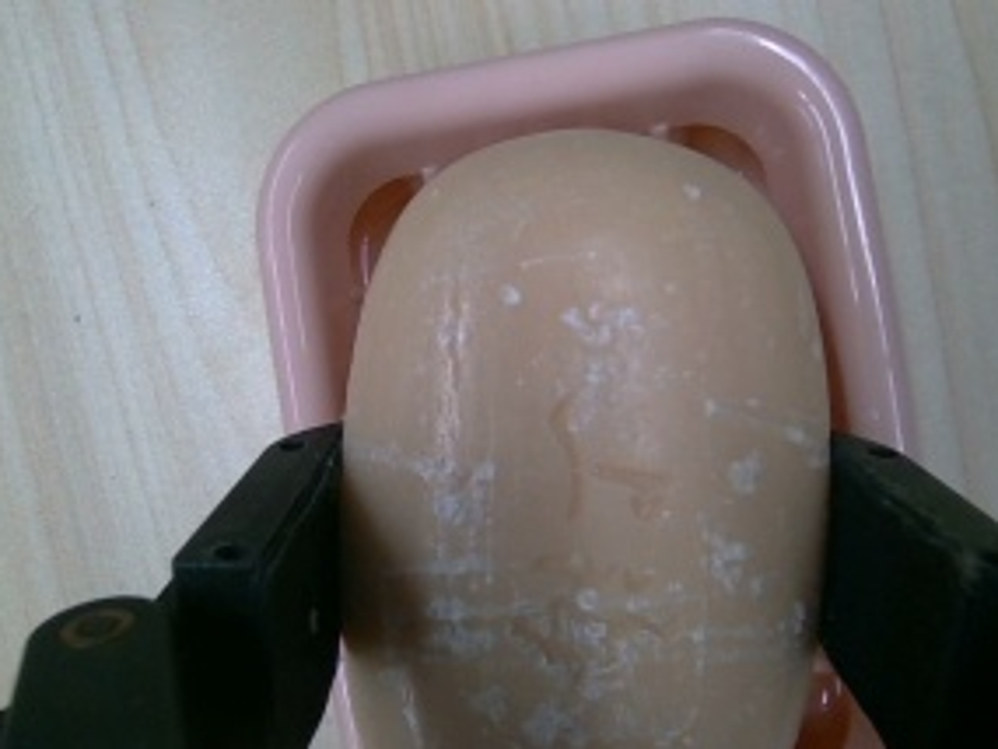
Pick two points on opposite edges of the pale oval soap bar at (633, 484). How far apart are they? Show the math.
Actual span ≈ 4.9 cm
Edges: (344, 484), (824, 484)
Span in pixels = 824 − 344 = 480 px
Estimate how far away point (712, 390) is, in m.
0.071
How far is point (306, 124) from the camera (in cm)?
10.5
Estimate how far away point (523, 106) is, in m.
0.104
